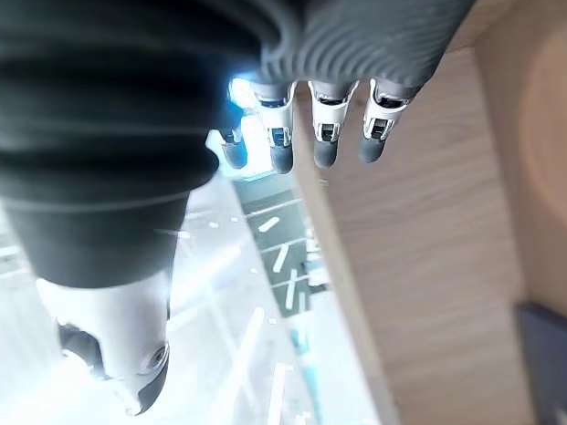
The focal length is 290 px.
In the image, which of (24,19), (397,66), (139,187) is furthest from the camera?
(397,66)

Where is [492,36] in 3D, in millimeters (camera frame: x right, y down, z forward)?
(332, -280, 489)

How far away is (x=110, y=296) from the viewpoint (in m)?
0.11

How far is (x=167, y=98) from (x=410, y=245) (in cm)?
60.0

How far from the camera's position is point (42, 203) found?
64mm

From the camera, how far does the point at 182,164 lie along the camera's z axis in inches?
2.89

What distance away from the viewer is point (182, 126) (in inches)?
2.61

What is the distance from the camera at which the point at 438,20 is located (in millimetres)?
74

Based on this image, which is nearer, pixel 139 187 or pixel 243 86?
pixel 139 187

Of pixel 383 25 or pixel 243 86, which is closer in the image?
pixel 383 25

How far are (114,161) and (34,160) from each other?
0.01 meters

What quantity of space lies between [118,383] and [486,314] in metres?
0.68

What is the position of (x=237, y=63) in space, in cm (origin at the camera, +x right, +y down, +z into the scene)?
(-1.1, -3.4, 6.8)

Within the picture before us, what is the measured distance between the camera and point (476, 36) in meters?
0.51

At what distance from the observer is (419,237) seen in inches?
22.94

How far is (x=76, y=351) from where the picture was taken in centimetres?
12.8

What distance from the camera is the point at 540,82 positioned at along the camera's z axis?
0.43 m

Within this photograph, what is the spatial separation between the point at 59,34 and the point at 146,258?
7.8 cm

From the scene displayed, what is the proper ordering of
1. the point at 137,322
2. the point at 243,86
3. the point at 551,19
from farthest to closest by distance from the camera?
1. the point at 551,19
2. the point at 243,86
3. the point at 137,322

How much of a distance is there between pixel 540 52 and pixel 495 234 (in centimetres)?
31.1

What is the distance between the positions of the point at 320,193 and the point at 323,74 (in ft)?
0.43

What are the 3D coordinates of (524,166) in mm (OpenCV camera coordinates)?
(401, -76, 505)

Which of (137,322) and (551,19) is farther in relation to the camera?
(551,19)
